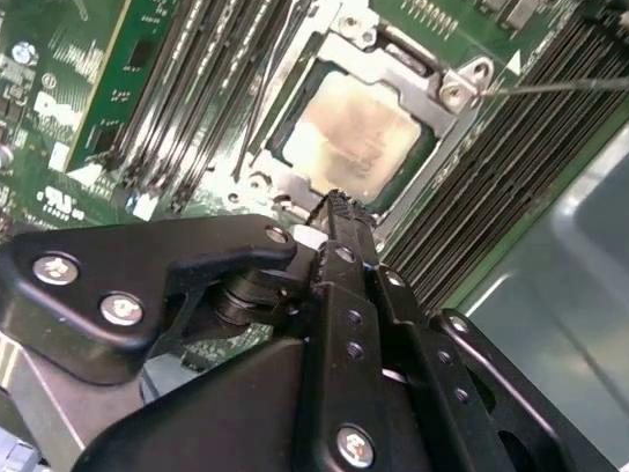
From this vantage point, how far off is point column 276, row 123?
=> about 179 millimetres
Please report the distance between the lens and point column 596, row 255.
=> about 170 millimetres
What's the depth of point column 597, row 253 in this frame?
=> about 170 millimetres
need distance point column 59, row 371 to point column 276, row 123
=> about 133 millimetres
Give the depth of point column 557, row 455 relative to the camera.
=> about 89 millimetres
